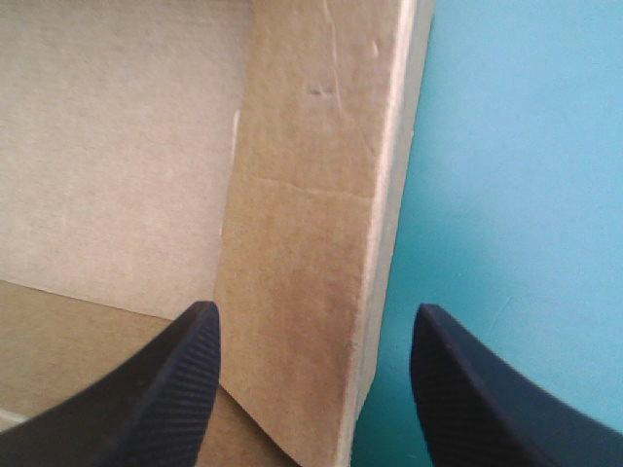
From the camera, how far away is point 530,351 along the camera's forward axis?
0.226 meters

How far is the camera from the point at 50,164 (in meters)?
0.282

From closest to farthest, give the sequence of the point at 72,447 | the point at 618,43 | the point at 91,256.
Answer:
the point at 72,447 → the point at 618,43 → the point at 91,256

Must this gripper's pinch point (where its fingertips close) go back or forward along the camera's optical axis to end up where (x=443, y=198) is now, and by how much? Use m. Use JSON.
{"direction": "forward", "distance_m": 0.110}

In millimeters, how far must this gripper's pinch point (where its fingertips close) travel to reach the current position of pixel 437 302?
128

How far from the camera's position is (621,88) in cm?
21.1

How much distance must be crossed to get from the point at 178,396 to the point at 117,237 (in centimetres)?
20.1

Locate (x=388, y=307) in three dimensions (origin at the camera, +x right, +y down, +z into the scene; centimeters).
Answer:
(3.9, 4.8, 24.0)

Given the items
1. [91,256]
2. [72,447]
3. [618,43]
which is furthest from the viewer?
[91,256]

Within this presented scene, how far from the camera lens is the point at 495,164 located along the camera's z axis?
226mm

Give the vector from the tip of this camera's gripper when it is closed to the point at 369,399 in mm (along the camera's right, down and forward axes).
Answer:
(28, 63, 120)

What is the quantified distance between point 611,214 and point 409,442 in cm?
14.3

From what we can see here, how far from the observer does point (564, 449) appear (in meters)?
0.064

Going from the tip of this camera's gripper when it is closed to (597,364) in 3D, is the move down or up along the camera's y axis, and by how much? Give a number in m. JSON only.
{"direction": "down", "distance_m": 0.038}

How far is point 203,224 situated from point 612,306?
7.87 inches

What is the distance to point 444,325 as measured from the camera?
105mm

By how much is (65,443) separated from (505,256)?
0.205 m

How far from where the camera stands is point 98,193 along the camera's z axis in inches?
10.80

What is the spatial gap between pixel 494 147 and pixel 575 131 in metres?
0.034

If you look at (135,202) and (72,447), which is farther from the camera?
(135,202)

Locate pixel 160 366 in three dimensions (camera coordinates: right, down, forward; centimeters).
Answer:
(-2.7, 2.8, 8.7)

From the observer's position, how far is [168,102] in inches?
10.34

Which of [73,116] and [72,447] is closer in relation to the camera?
[72,447]

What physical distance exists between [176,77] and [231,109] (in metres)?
0.036

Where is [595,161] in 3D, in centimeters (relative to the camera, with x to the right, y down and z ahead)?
(12.6, -2.2, 21.6)

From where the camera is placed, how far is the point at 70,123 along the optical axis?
0.278 meters
